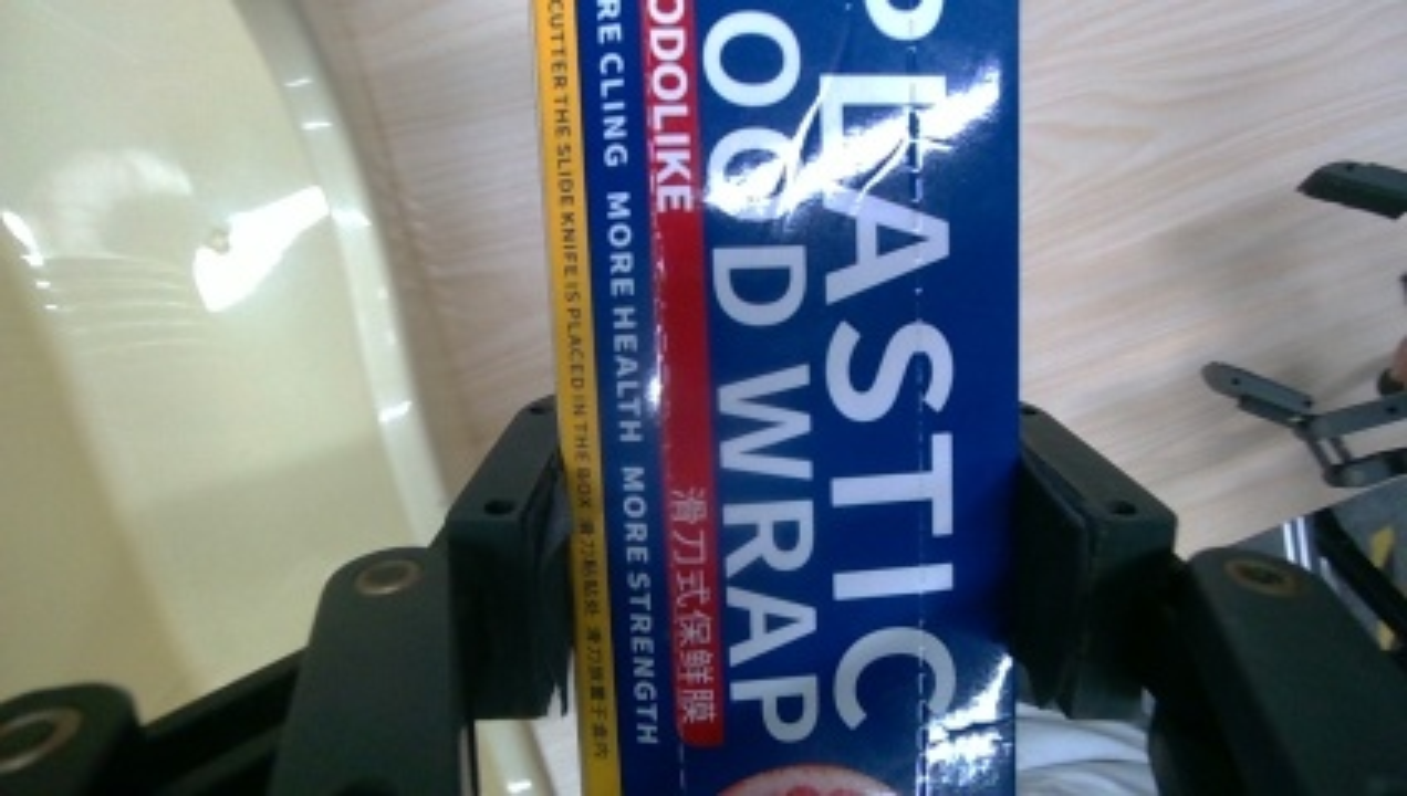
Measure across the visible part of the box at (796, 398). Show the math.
Actual size: about 5.2 cm
Opposite edges: (559, 398), (1013, 398)
Apparent size = 1013 - 559 = 454 px
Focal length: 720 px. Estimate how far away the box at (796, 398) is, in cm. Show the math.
Depth = focal length * actual size / apparent size = 720 * 5.2 / 454 = 8.2 cm
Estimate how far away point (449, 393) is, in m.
0.304
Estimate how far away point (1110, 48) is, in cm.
34.7
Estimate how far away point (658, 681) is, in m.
0.082
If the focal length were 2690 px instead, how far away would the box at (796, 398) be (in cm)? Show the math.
Depth = focal length * actual size / apparent size = 2690 * 5.2 / 454 = 30.8 cm
